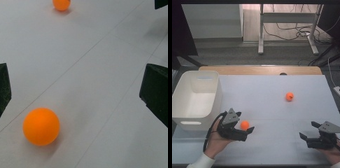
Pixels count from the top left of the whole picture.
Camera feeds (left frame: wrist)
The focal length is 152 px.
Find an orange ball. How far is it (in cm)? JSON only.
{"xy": [41, 126], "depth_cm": 15.1}
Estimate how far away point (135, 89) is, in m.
0.229
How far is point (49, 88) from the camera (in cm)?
22.0
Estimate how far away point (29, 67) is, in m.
0.241
